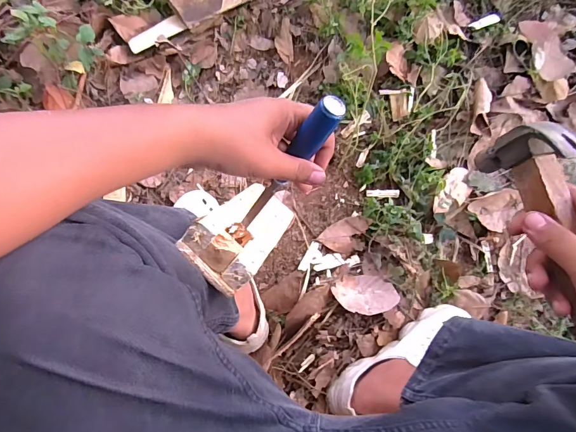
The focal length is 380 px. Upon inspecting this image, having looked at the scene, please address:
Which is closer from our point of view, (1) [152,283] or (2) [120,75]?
(1) [152,283]

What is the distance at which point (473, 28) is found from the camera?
779mm

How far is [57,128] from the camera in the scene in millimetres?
212

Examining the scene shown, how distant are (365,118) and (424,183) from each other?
0.525 feet

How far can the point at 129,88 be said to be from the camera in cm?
70.2

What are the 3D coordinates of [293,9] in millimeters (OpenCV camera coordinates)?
(9, -393, 733)

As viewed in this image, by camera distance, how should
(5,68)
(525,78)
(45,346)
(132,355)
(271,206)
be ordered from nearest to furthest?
(45,346)
(132,355)
(271,206)
(5,68)
(525,78)

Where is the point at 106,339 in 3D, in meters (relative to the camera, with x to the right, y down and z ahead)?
(-0.123, 0.084, 0.256)

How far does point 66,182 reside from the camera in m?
0.220

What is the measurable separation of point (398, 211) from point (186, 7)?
21.15 inches

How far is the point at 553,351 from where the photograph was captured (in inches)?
17.81

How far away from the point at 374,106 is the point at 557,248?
503mm

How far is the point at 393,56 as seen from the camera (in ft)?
2.389

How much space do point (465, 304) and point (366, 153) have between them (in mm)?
329

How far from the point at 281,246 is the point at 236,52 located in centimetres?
38.6

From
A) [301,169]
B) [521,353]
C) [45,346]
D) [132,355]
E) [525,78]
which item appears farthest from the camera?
[525,78]

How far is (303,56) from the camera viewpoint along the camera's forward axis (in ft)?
2.445

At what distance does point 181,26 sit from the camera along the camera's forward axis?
707 millimetres

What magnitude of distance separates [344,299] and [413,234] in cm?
17.6

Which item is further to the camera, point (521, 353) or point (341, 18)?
point (341, 18)

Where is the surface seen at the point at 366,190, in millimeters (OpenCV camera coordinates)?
(148, -47, 734)

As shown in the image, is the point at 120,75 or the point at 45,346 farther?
the point at 120,75

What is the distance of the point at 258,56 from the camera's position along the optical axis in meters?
0.749
